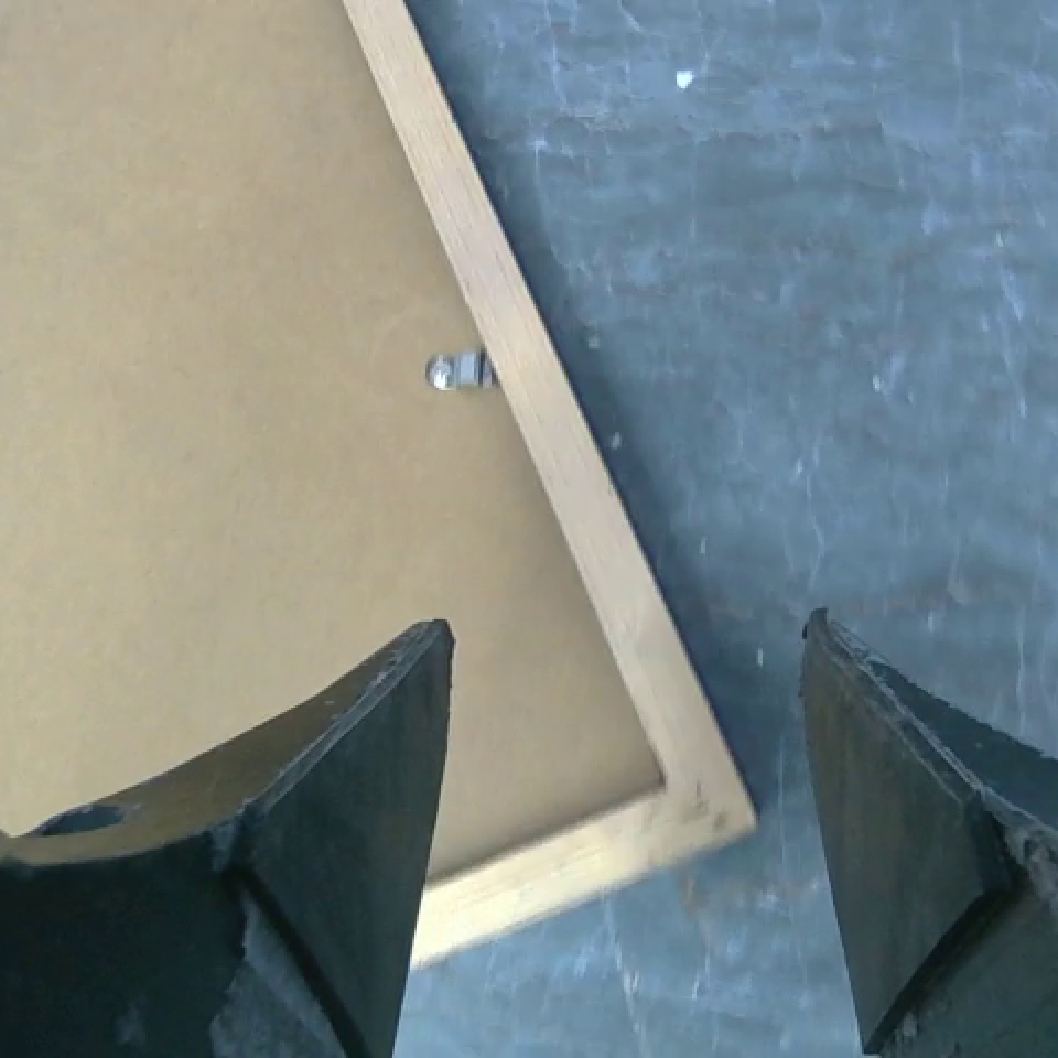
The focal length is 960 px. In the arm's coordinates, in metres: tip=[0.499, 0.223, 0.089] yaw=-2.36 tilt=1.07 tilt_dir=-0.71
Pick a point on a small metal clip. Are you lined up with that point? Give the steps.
Small metal clip: pixel (455, 373)
Going straight down, the gripper lands at: (668, 657)
Offset right in the picture: about -0.055 m
Offset up in the picture: about 0.073 m
Picture right, in the arm's axes = (cos(yaw), sin(yaw)) = (cos(-2.36), sin(-2.36)) = (-0.710, -0.704)
Picture up, in the arm's axes = (-sin(yaw), cos(yaw)) = (0.704, -0.710)
Move = offset right * picture right + offset up * picture up = -0.055 * (-0.710, -0.704) + 0.073 * (0.704, -0.710) = (0.090, -0.013) m
New position = tip + move = (0.499, 0.223) + (0.090, -0.013) = (0.589, 0.210) m
Length of the move = sqrt(0.090^2 + (-0.013)^2) = 0.091 m
Lined up (within 0.02 m)? 0.091 >= 0.02, so no
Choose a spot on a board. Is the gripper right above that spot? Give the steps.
Board: pixel (104, 232)
Going straight down, the gripper lands at: (668, 657)
Offset right in the picture: about -0.157 m
Offset up in the picture: about 0.120 m
Picture right, in the arm's axes = (cos(yaw), sin(yaw)) = (cos(-2.36), sin(-2.36)) = (-0.710, -0.704)
Picture up, in the arm's axes = (-sin(yaw), cos(yaw)) = (0.704, -0.710)
Move = offset right * picture right + offset up * picture up = -0.157 * (-0.710, -0.704) + 0.120 * (0.704, -0.710) = (0.196, 0.025) m
New position = tip + move = (0.499, 0.223) + (0.196, 0.025) = (0.695, 0.248) m
Length of the move = sqrt(0.196^2 + 0.025^2) = 0.198 m
Lined up (within 0.02 m)? 0.198 >= 0.02, so no
